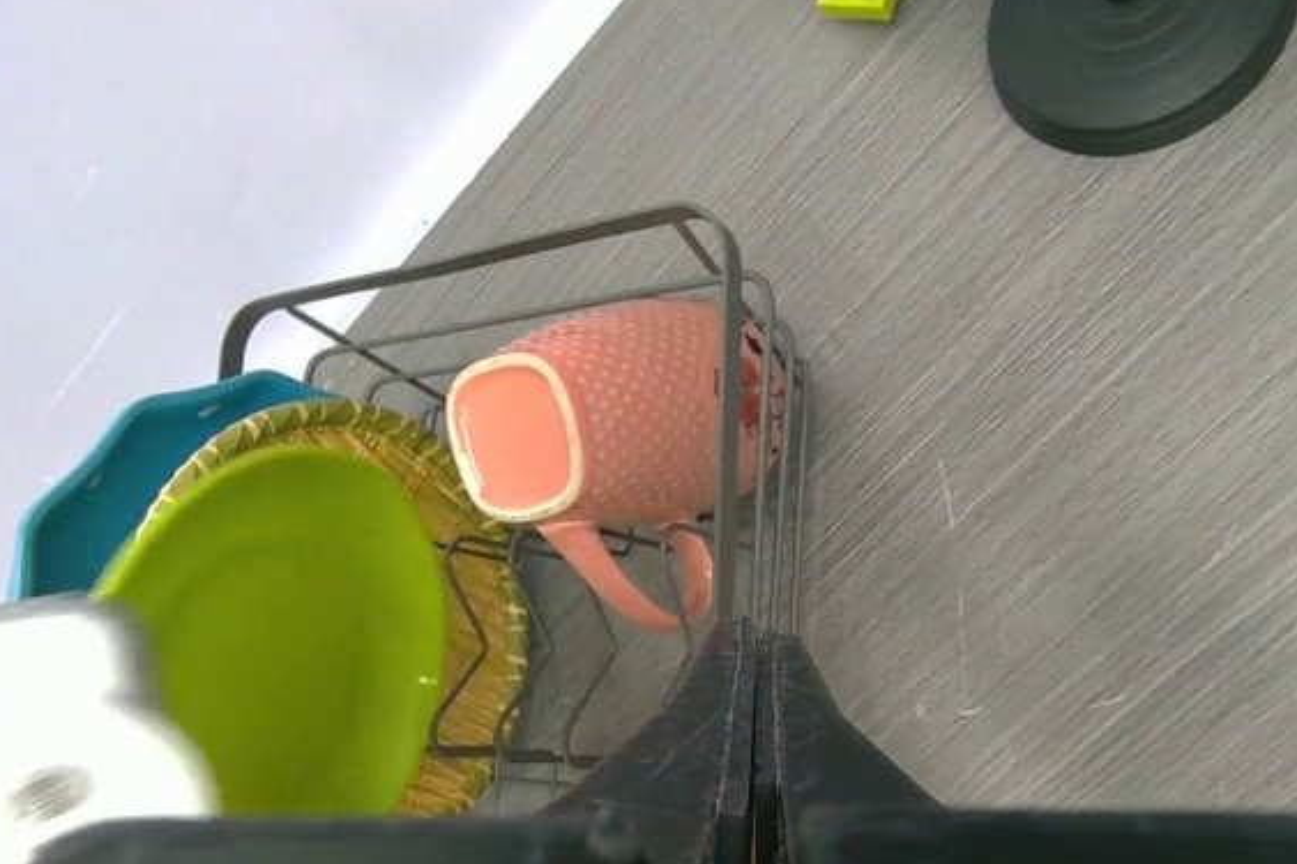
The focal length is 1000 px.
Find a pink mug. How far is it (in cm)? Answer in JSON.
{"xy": [588, 408], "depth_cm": 28.9}
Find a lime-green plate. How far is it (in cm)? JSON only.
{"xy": [270, 577], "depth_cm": 30.9}
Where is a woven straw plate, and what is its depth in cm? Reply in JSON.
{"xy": [344, 420], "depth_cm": 36.7}
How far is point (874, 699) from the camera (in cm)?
37.5
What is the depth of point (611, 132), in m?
0.49
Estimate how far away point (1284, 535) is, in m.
0.32
